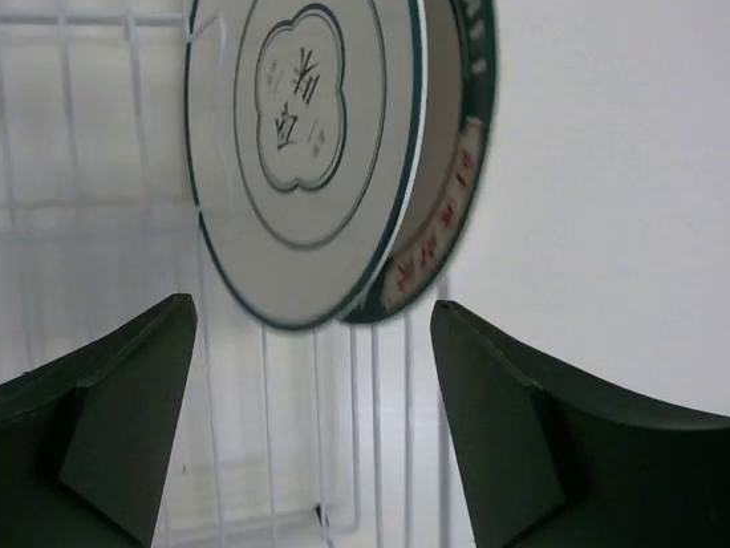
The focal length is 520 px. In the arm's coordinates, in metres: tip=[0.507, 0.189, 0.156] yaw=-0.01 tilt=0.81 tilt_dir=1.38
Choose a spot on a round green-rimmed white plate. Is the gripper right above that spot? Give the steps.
Round green-rimmed white plate: pixel (313, 116)
Where the gripper would land: (283, 283)
Error right in the picture ~ 0.010 m
Error up in the picture ~ 0.063 m
Picture right, in the arm's axes = (cos(yaw), sin(yaw)) = (cos(-0.01), sin(-0.01)) = (1.000, -0.010)
Picture up, in the arm's axes = (-sin(yaw), cos(yaw)) = (0.010, 1.000)
Move = error right * picture right + error up * picture up = 0.010 * (1.000, -0.010) + 0.063 * (0.010, 1.000) = (0.011, 0.063) m
Goal = tip + move = (0.507, 0.189) + (0.011, 0.063) = (0.518, 0.252) m
Length of the move = sqrt(0.011**2 + 0.063**2) = 0.064 m
Lined up (within 0.02 m)? 0.064 >= 0.02, so no
